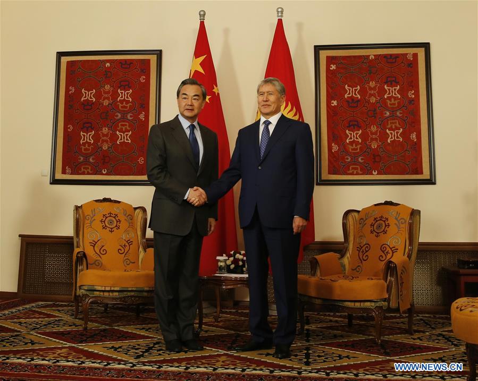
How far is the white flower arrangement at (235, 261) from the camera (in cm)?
407.4
